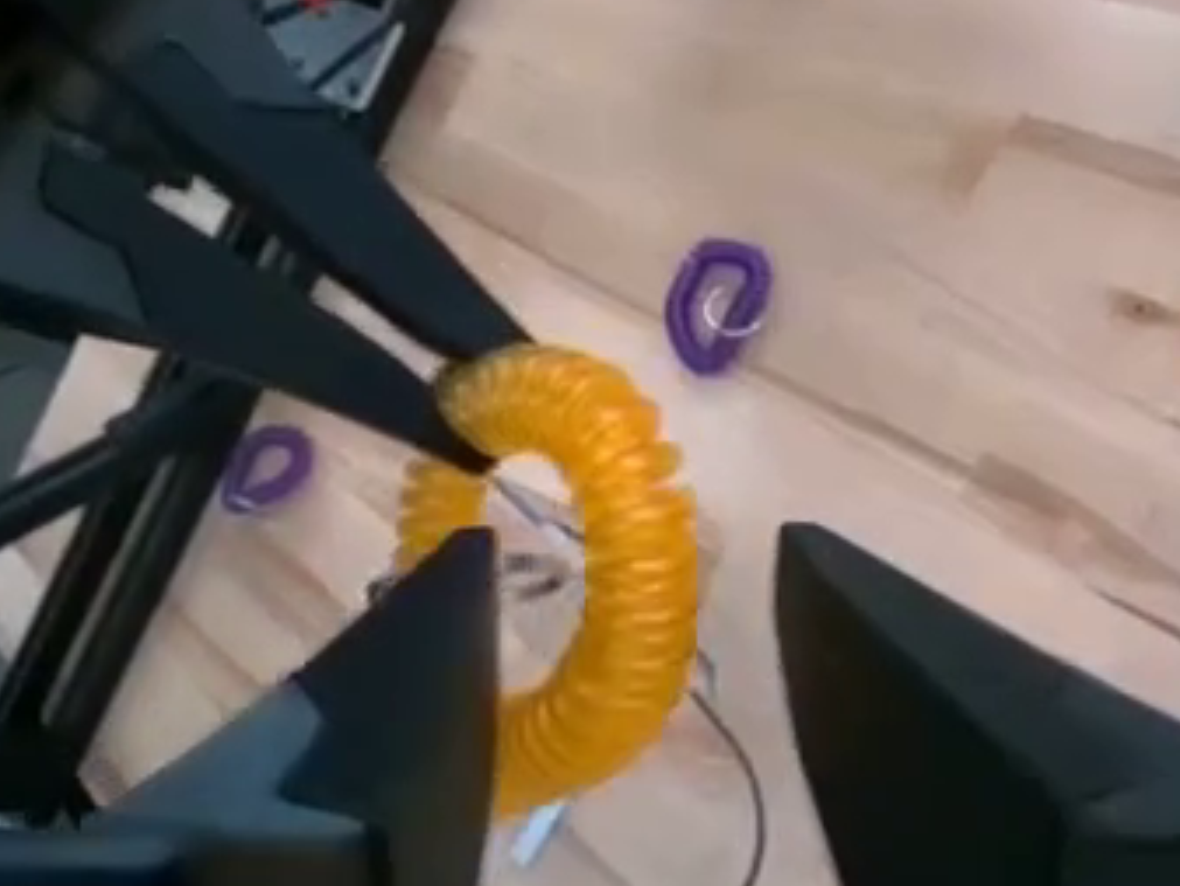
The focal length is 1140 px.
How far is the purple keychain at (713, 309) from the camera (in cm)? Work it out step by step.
Actual span ~ 5.3 cm
Opposite edges: (686, 364), (747, 242)
Span in the image = sqrt((747 - 686)**2 + (364 - 242)**2) = 136 px
Depth = focal length * actual span / span in the image = 1140 * 5.3 / 136 = 44.4 cm
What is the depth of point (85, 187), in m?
0.110
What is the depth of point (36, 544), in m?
0.703
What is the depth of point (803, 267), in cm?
42.8
